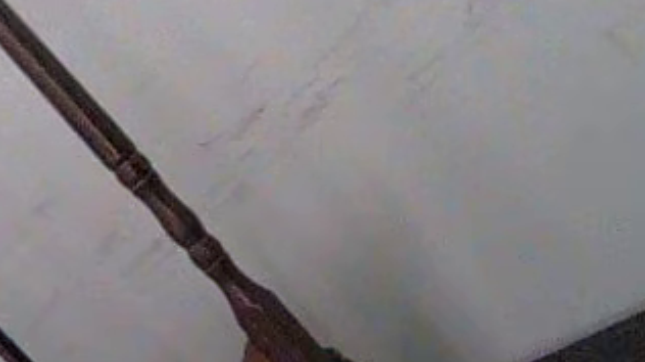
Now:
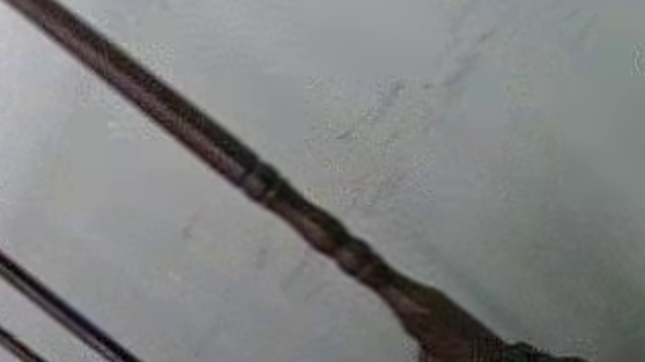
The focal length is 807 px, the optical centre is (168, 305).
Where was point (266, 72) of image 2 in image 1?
[145, 72]
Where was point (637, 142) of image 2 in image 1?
[445, 195]
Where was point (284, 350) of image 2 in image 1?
[118, 333]
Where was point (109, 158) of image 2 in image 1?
out of view
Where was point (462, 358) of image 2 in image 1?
[282, 353]
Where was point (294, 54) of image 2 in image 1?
[174, 61]
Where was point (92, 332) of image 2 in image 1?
out of view
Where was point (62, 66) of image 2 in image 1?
out of view
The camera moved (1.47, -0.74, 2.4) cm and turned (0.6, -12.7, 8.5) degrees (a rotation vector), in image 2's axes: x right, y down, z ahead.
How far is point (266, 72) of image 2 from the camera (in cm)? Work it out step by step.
Match in image 1: (145, 72)
Lens distortion: small
Without the rotation = (145, 72) rotated by (-0.6, 12.7, -8.5) degrees = (291, 71)
Shift in x = 291 - 266 = 25 px
Pixels from centre = 291 - 168 = 123 px
Depth = (focal length * move right - pixels from centre * move ahead) / shift = (807 * 1.47 - 123 * 2.4) / 25 = (1186.29 - 295.2) / 25 = 891.09 / 25 = 35.6 cm
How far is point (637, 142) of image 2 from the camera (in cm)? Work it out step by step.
Match in image 1: (445, 195)
Lens distortion: small
Without the rotation = (445, 195) rotated by (-0.6, 12.7, -8.5) degrees = (642, 134)
Shift in y = 134 - 142 = -8 px, too small to triangulate
Estimated depth: about 31.0 cm
